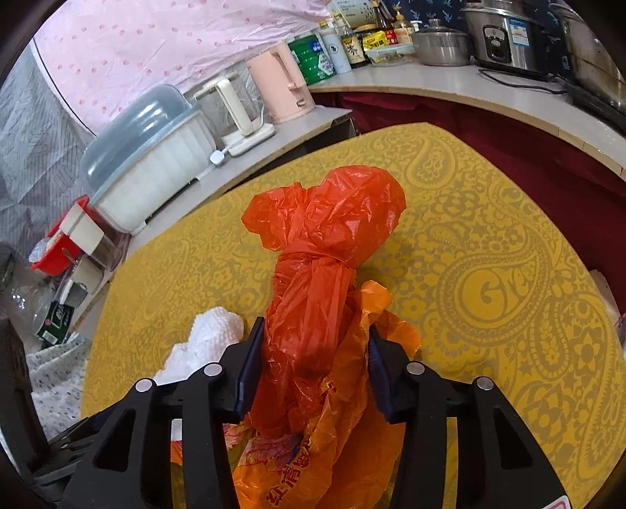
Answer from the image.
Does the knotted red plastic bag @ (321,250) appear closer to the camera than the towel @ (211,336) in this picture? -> yep
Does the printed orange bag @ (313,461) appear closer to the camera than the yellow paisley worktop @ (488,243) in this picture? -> yep
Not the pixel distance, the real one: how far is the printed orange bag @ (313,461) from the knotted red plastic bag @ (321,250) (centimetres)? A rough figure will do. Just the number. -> 10
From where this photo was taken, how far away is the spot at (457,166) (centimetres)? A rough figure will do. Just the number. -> 22
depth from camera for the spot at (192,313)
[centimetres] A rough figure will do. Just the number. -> 23
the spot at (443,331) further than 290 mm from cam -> nope
